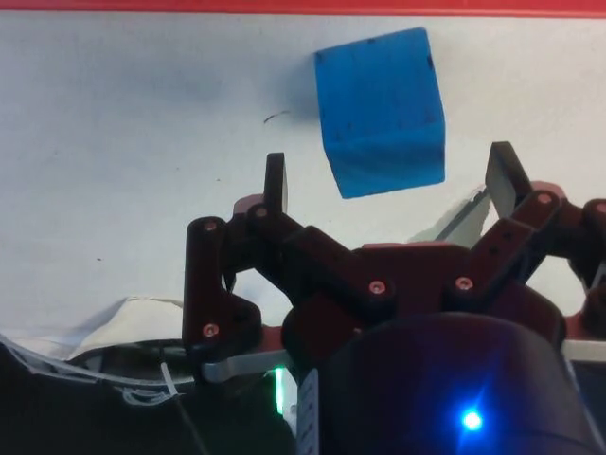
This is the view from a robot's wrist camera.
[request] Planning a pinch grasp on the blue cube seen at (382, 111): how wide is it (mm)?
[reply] Approximately 49 mm.
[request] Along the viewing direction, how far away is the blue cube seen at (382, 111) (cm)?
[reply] Approximately 23.6 cm.
